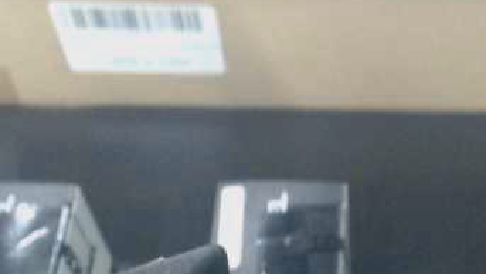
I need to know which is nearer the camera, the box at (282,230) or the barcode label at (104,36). The box.
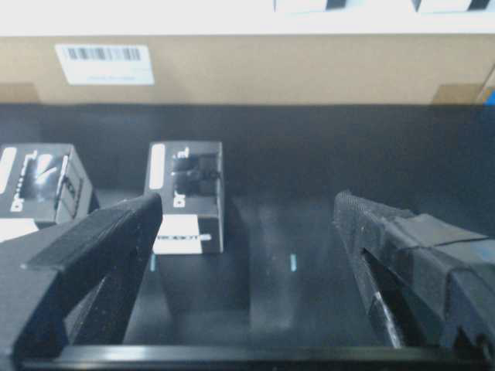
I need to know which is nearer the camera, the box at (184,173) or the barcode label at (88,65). The box.
